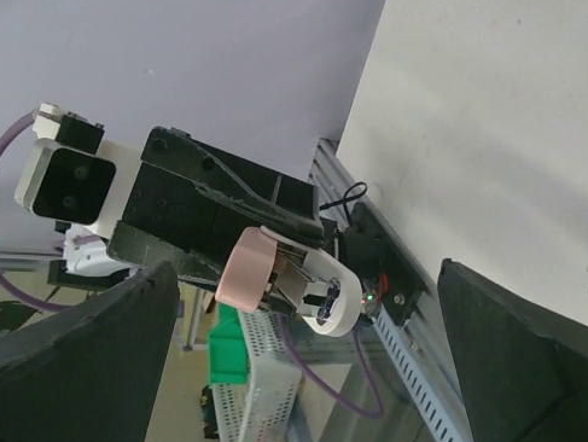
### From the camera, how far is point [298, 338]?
~873 millimeters

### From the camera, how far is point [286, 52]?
~768 millimeters

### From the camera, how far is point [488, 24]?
~466 millimeters

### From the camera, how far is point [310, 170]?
~895 millimeters

